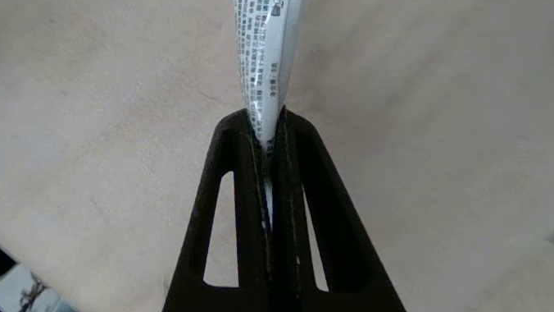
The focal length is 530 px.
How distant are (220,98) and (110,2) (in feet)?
0.136

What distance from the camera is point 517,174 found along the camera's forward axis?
0.165m

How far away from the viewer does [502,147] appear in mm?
162

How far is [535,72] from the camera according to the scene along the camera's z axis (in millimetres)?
157

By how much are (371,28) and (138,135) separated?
2.91 inches

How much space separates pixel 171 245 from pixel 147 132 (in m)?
0.038

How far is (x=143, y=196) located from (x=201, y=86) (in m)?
0.039

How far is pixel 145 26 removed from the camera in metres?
0.146

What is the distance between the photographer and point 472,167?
0.537ft

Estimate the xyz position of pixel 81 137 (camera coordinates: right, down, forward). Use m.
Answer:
(-0.059, -0.006, 0.154)

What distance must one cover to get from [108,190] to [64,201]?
0.015 meters

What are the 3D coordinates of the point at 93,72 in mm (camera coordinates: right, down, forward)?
(-54, -24, 149)

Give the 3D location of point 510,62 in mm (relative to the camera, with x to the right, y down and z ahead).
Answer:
(65, -26, 156)

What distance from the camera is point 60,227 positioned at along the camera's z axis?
0.161 metres

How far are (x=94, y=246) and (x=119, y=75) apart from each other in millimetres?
56

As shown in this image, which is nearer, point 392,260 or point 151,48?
point 151,48

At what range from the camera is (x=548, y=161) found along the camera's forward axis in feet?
0.539

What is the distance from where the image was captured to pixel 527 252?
17.2 centimetres

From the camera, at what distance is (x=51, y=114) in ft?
0.496
